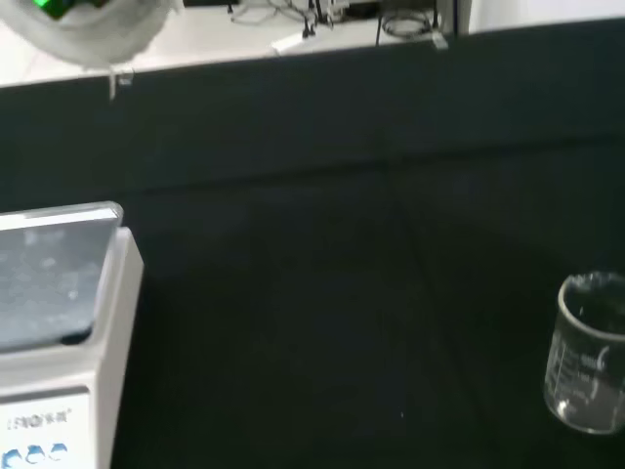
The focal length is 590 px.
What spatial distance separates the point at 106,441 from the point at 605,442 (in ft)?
1.18

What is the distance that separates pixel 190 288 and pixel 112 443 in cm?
17.1

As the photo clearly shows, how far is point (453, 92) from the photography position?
83.8 centimetres

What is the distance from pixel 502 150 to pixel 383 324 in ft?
1.02

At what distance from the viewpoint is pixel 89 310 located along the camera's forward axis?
1.519ft

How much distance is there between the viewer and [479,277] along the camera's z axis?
0.57 metres

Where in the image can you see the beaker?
(589, 354)

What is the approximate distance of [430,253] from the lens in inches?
23.42

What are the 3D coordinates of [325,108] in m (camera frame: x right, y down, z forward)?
(0.014, -0.175, 0.825)

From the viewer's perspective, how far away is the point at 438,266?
1.907 feet

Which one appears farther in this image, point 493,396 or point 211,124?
point 211,124

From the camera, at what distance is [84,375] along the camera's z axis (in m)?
0.43

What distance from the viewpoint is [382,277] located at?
575 millimetres

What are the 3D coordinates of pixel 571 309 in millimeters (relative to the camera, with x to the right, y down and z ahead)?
(188, 54, 442)

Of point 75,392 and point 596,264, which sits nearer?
point 75,392

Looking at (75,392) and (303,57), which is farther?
(303,57)

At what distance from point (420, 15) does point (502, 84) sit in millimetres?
2041

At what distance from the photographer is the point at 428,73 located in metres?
0.88
